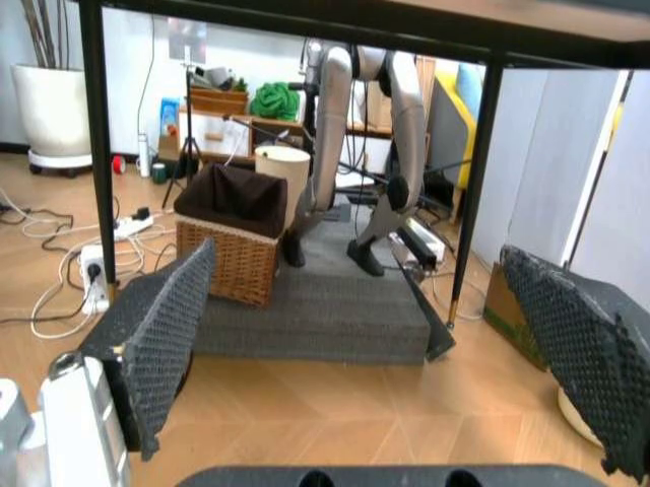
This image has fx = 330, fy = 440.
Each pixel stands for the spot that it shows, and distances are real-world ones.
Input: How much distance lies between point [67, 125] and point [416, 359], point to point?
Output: 89.3 in
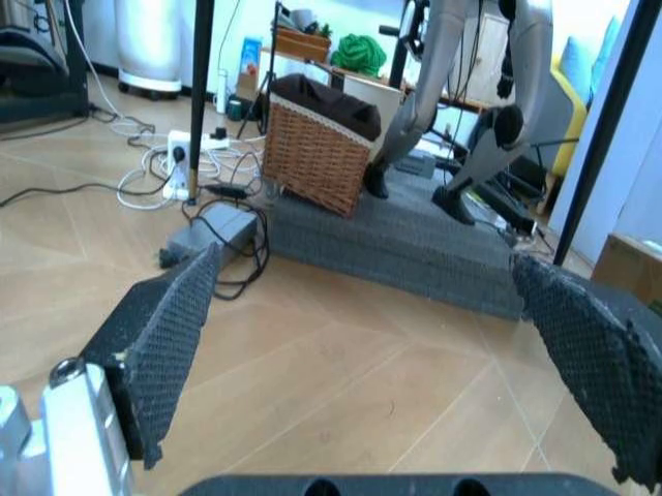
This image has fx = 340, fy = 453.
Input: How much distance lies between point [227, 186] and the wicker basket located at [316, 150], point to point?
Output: 17.7 in
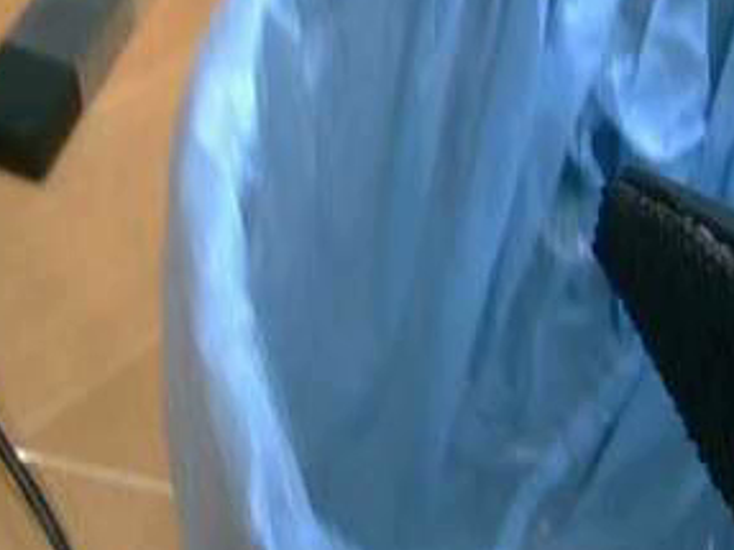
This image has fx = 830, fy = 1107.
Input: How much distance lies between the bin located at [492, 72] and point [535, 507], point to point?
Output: 6.0 in
